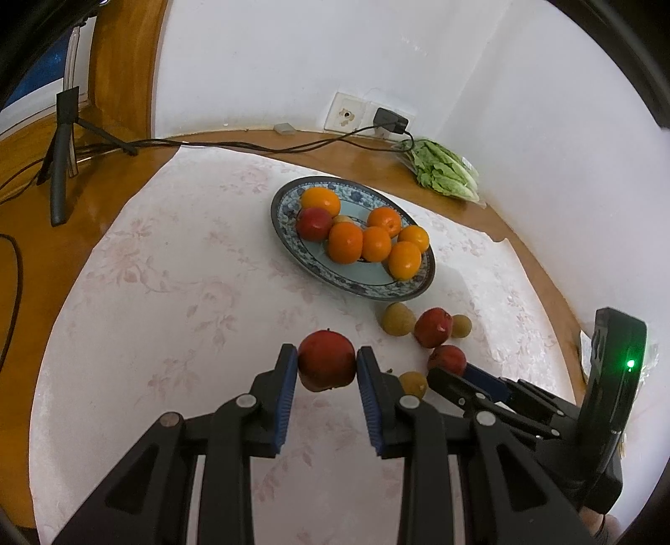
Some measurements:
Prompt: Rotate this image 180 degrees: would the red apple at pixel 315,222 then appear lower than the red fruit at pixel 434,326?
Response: yes

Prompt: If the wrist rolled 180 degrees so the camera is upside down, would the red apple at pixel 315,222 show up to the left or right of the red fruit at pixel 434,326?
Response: right

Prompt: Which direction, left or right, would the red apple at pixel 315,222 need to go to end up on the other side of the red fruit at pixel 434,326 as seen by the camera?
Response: right

